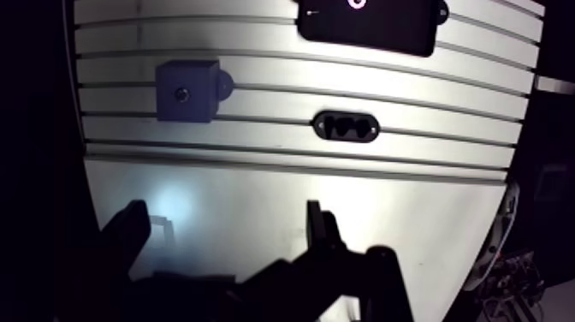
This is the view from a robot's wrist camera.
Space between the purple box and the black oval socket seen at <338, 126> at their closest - 0.127 meters
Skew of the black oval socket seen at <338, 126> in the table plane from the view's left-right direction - 4 degrees
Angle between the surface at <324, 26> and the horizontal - 4 degrees
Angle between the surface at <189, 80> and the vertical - 88 degrees
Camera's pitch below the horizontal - 68 degrees
